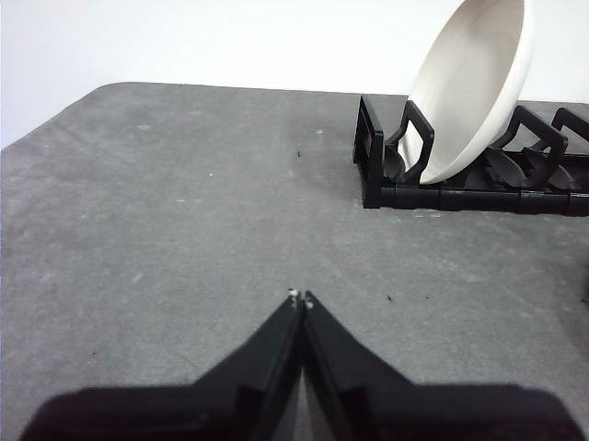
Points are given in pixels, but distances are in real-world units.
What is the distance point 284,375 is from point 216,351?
18.3cm

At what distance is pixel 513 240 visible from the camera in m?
0.376

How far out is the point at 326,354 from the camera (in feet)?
0.294

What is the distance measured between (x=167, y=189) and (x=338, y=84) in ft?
1.390

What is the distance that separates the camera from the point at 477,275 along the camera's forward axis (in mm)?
333

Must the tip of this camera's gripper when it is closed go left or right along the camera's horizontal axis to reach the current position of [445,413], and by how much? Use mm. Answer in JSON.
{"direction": "right", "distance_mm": 17}

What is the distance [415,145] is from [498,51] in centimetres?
12.5

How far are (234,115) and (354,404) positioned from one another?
594mm

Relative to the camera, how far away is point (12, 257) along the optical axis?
326 millimetres

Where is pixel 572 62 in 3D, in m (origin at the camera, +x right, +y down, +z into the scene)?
(0.468, -0.275, 0.721)

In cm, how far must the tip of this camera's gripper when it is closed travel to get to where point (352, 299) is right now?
18.7

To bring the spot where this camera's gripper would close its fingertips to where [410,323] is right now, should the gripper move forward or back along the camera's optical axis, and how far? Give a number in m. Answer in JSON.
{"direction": "forward", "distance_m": 0.163}

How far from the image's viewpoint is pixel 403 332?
0.921 ft

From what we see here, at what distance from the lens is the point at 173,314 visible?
0.284m

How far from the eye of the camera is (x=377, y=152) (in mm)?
394

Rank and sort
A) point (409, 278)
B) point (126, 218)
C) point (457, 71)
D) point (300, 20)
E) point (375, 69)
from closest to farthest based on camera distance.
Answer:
point (409, 278) → point (126, 218) → point (457, 71) → point (300, 20) → point (375, 69)

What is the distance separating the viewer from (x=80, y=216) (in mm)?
378

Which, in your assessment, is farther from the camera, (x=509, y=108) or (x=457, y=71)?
(x=457, y=71)

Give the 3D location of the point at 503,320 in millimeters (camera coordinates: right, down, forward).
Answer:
(141, 69, 293)

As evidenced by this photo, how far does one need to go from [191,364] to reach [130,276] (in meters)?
0.099

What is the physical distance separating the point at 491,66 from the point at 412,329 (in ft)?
0.860

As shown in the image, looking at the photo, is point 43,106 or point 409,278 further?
point 43,106

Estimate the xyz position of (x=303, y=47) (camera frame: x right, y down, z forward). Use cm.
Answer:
(0.3, -29.1, 70.0)

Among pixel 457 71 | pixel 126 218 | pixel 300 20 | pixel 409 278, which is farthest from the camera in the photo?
pixel 300 20

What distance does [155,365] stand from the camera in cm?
25.0

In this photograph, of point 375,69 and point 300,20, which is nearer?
point 300,20

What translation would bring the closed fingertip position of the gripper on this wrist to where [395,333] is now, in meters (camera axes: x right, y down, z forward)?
(0.062, 0.046, 0.156)
